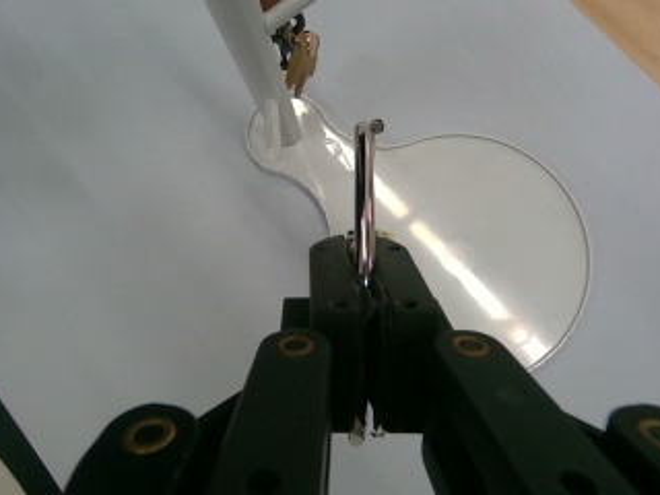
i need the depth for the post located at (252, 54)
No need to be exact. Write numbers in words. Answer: two hundred one millimetres
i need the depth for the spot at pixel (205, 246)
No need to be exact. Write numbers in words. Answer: three hundred twenty-three millimetres
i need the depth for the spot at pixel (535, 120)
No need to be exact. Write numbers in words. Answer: three hundred sixteen millimetres
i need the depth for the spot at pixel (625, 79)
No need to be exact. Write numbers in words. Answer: three hundred fifteen millimetres
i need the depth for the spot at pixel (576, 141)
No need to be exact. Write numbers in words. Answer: three hundred thirteen millimetres
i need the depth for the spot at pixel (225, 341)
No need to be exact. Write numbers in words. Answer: three hundred fifteen millimetres
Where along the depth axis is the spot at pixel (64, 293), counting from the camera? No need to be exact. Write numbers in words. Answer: three hundred twenty-seven millimetres
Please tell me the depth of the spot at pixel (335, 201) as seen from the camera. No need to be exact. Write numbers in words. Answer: three hundred nine millimetres
